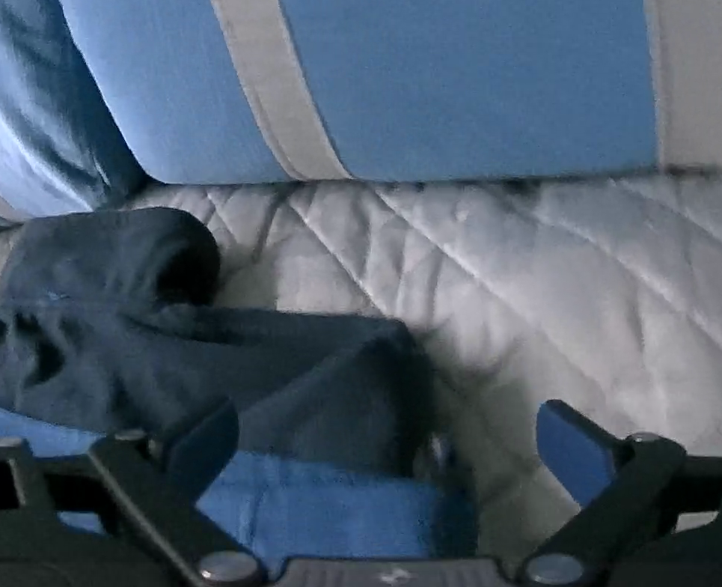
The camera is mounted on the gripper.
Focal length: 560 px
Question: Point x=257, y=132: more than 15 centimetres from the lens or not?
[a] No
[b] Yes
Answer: b

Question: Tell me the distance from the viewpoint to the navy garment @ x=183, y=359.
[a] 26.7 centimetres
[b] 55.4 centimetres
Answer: a

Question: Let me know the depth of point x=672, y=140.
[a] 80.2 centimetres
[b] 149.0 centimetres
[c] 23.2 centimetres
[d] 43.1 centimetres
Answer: c

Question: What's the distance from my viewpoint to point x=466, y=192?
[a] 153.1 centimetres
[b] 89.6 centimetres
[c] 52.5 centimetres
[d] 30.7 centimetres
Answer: d

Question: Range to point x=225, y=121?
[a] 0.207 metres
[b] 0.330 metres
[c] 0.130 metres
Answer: b

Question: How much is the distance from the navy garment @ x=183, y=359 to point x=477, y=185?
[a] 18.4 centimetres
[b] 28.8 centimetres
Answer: a

